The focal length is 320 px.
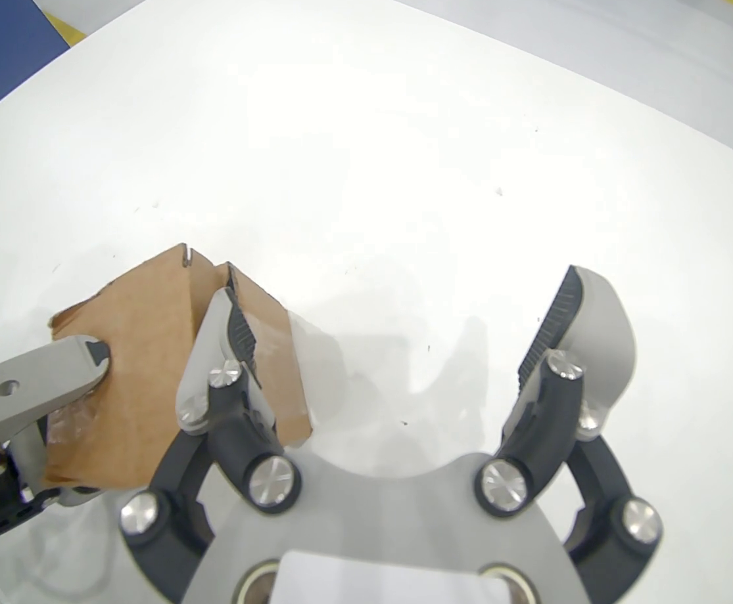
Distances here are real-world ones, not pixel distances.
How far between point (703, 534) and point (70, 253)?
1.533 feet

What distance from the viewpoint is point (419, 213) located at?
23.9 cm

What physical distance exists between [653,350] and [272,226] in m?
0.280

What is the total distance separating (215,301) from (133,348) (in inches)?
1.71

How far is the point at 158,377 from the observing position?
0.115m

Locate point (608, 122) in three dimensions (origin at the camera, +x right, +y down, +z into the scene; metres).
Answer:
(0.225, -0.165, 0.257)

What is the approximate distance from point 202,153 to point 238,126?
0.138 ft

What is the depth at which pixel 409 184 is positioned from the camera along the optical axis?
0.812ft

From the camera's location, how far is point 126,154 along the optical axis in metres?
0.274

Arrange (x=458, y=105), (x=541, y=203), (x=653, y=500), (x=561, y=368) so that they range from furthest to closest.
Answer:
1. (x=458, y=105)
2. (x=541, y=203)
3. (x=653, y=500)
4. (x=561, y=368)

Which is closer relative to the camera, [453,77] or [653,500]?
[653,500]

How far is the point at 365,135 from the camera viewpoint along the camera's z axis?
0.266 metres

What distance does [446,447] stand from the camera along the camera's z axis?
18.8 cm

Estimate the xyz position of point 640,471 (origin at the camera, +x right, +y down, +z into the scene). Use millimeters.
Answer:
(161, 100, 177)

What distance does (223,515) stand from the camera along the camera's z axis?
181mm

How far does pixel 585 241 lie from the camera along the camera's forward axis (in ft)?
0.732

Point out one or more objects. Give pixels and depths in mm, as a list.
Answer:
- carton [146,346]: 120 mm

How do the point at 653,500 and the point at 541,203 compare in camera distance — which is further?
the point at 541,203
